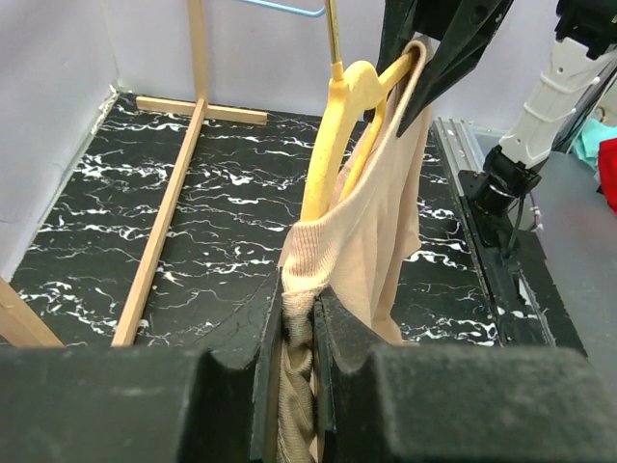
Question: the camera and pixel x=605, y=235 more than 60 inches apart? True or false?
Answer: False

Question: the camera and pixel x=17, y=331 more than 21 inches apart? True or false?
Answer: False

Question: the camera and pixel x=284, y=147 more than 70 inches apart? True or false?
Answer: False

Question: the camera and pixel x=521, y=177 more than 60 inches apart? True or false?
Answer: False

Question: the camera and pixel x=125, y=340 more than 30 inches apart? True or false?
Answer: False

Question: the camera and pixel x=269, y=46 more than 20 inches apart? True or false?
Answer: True

